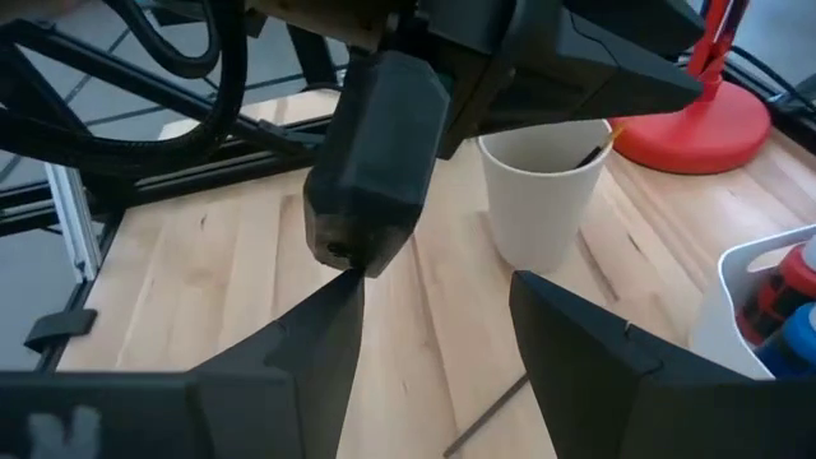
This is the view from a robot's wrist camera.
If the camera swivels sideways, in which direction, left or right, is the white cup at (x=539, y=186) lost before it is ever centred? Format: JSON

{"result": "left"}

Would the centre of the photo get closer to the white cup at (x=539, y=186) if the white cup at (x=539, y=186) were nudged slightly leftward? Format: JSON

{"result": "yes"}

